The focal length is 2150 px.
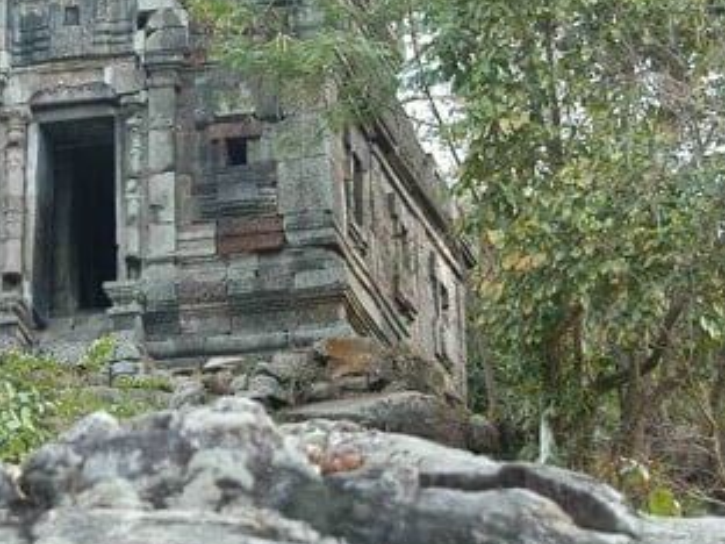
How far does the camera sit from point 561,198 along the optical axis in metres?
14.8

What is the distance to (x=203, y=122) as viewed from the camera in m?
18.8

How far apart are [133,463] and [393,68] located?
39.3ft

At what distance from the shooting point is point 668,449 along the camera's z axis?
15665 mm

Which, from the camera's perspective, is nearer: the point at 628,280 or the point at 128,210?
the point at 628,280

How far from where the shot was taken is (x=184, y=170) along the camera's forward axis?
736 inches

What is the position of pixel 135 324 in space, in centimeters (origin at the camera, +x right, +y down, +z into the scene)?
(-191, 44, 1810)

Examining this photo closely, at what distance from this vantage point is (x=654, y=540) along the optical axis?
6380 mm

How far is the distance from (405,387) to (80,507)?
384 inches

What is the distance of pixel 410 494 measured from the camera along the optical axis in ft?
21.0

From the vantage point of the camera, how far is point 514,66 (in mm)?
16362

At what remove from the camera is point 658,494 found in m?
10.6

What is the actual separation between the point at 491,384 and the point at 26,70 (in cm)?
526

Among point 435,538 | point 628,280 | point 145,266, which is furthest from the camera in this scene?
point 145,266

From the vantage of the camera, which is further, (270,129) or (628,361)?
(270,129)

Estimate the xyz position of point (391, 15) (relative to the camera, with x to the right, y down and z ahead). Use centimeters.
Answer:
(25, -217, 1819)

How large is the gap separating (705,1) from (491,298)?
286cm

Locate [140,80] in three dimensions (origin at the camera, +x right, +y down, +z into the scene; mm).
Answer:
(-1978, -1710, 19064)

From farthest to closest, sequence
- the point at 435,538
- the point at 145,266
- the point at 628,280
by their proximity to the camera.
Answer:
the point at 145,266 > the point at 628,280 > the point at 435,538

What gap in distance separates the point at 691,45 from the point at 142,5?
529cm

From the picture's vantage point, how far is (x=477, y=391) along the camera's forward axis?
23.1 m

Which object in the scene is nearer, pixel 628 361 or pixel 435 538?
pixel 435 538

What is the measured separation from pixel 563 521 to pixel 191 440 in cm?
115
